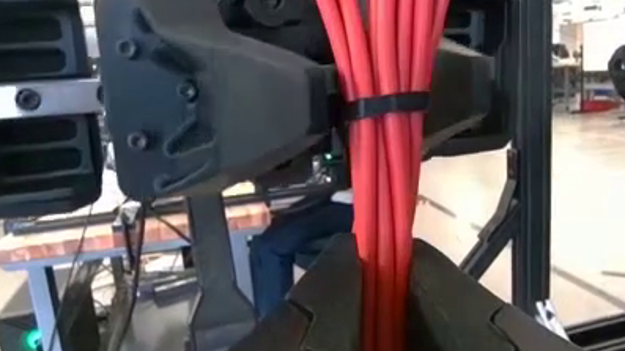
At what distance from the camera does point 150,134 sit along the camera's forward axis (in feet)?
0.457

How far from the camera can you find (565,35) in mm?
5179

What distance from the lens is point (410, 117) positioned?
0.298 ft

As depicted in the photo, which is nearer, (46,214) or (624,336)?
(46,214)

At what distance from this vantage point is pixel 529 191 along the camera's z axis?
560 millimetres

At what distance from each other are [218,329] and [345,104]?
0.467 metres

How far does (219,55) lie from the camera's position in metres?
0.109

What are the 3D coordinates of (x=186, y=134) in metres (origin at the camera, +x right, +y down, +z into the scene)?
(-0.033, -0.011, 0.137)

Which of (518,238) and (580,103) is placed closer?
(518,238)

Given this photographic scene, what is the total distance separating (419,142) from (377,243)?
0.020 metres

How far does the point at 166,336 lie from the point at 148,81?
2.364 m

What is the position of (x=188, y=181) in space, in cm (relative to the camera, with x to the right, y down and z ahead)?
(-3.2, 0.2, 13.2)

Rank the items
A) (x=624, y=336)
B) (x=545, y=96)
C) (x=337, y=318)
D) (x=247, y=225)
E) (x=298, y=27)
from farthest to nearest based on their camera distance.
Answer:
(x=247, y=225)
(x=624, y=336)
(x=545, y=96)
(x=298, y=27)
(x=337, y=318)

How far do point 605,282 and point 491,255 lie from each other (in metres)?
2.413

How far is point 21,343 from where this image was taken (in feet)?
5.881

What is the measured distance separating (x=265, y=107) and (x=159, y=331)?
2.447 meters

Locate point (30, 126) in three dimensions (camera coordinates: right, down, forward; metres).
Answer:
(-0.082, -0.014, 0.152)

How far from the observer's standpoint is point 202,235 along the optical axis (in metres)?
0.531

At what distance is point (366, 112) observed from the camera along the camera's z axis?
8.9 cm

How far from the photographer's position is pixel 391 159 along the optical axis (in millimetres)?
91

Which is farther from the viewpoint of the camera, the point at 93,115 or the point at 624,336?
the point at 624,336

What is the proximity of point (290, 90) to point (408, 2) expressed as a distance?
26 millimetres

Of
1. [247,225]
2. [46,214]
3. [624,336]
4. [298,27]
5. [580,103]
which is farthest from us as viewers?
[580,103]
